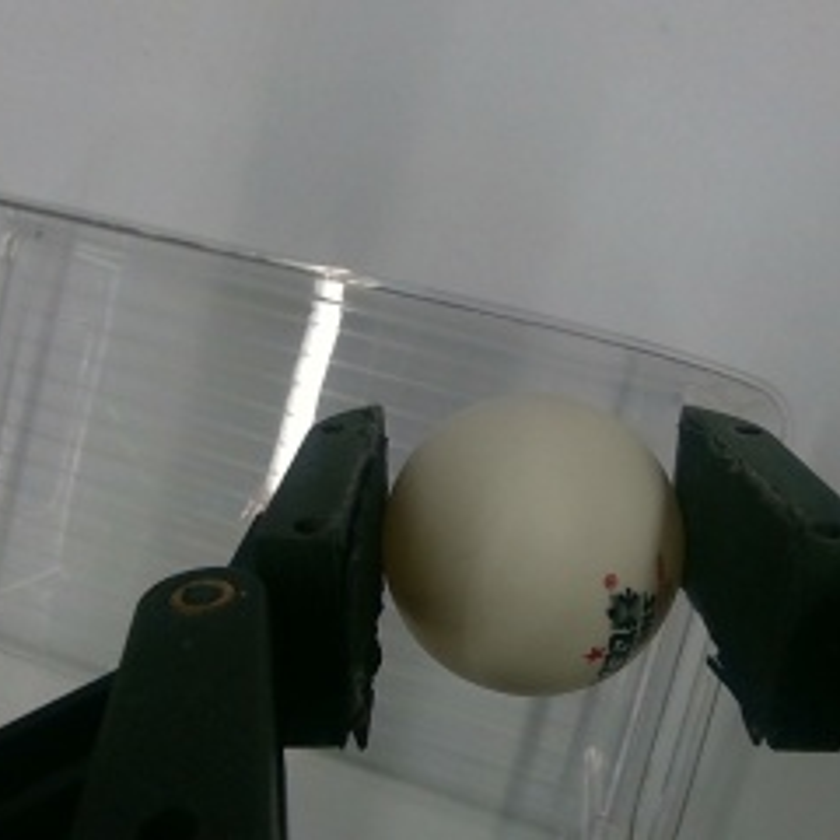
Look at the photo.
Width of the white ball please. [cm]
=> The white ball: about 3.3 cm.
